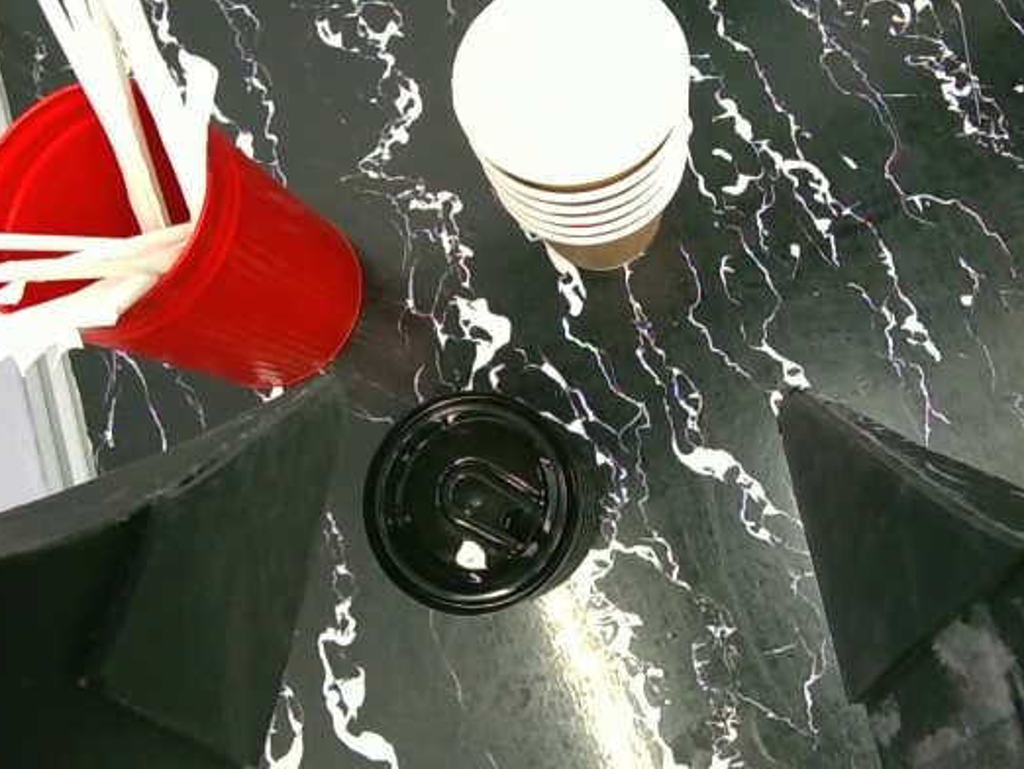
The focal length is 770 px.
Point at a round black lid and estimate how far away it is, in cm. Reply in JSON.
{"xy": [483, 501], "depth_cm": 32.7}
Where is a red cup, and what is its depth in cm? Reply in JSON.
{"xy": [240, 269], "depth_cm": 31.5}
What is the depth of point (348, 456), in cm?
41.5
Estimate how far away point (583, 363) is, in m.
0.41
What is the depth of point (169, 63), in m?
0.49
